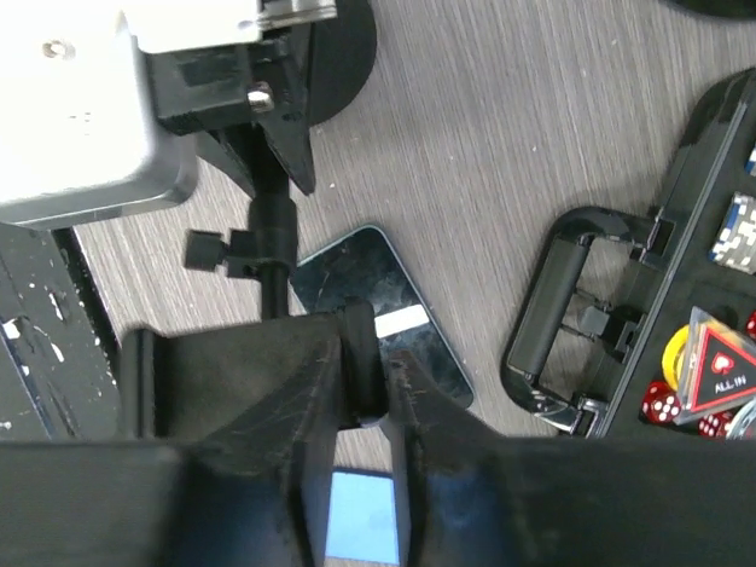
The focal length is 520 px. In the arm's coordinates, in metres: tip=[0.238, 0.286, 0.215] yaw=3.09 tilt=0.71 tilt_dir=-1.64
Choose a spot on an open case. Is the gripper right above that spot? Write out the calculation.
Open case: at (703, 133)
Going straight down, the gripper lands at: (361, 350)
Gap right in the image ≈ 0.200 m
Gap up in the image ≈ 0.083 m
Image right, in the arm's axes = (cos(yaw), sin(yaw)) = (cos(3.09), sin(3.09)) = (-0.999, 0.052)
Image up, in the arm's axes = (-sin(yaw), cos(yaw)) = (-0.052, -0.999)
Move = gap right * image right + gap up * image up = 0.200 * (-0.999, 0.052) + 0.083 * (-0.052, -0.999) = (-0.204, -0.073) m
Goal = tip + move = (0.238, 0.286) + (-0.204, -0.073) = (0.034, 0.213) m
Distance to move = sqrt((-0.204)^2 + (-0.073)^2) = 0.217 m
Lined up (within 0.02 m)? 0.217 >= 0.02, so no
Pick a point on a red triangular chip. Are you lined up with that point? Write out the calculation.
Red triangular chip: at (721, 369)
Going straight down, the gripper lands at: (361, 350)
Gap right in the image ≈ 0.214 m
Gap up in the image ≈ -0.054 m
Image right, in the arm's axes = (cos(yaw), sin(yaw)) = (cos(3.09), sin(3.09)) = (-0.999, 0.052)
Image up, in the arm's axes = (-sin(yaw), cos(yaw)) = (-0.052, -0.999)
Move = gap right * image right + gap up * image up = 0.214 * (-0.999, 0.052) + (-0.054) * (-0.052, -0.999) = (-0.211, 0.065) m
Goal = tip + move = (0.238, 0.286) + (-0.211, 0.065) = (0.027, 0.351) m
Distance to move = sqrt((-0.211)^2 + 0.065^2) = 0.221 m
Lined up (within 0.02 m)? 0.221 >= 0.02, so no
